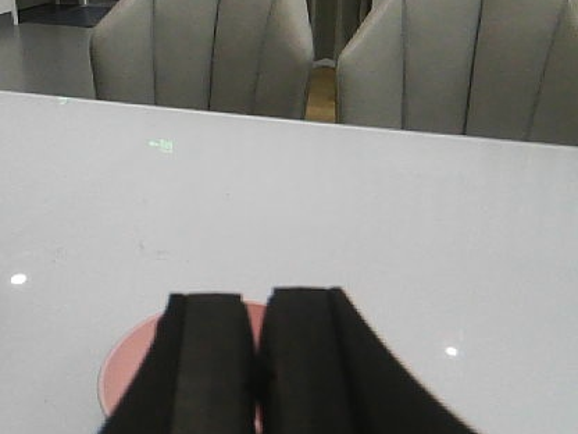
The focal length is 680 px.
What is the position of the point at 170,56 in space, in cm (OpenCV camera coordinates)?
(-25.4, -34.3, 143.0)

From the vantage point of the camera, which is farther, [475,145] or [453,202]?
[475,145]

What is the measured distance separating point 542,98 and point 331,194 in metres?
0.656

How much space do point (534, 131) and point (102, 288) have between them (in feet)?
3.055

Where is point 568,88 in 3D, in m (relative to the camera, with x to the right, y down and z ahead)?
(0.469, -0.218, 1.180)

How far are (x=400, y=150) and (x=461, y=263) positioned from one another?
0.878 feet

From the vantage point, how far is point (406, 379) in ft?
0.296

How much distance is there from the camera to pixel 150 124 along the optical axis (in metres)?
0.922

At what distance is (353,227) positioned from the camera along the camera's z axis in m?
0.669

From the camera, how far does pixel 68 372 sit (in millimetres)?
467

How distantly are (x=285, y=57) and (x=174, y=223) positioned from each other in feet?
2.370

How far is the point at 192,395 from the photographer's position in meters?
0.086

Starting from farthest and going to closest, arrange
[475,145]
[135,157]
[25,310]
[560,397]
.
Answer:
[475,145]
[135,157]
[25,310]
[560,397]

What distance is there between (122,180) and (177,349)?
0.682m

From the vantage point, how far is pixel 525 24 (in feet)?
4.046

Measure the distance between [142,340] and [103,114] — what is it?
1.908 ft

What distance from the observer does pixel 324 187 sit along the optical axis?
750mm

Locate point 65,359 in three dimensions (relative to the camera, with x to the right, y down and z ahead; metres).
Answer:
(-0.155, 0.099, 0.479)

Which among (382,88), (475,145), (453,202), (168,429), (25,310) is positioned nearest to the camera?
(168,429)

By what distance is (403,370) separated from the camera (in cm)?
9.3

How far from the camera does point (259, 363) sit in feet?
0.322

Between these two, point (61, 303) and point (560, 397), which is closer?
point (560, 397)

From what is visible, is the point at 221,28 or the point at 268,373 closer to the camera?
the point at 268,373
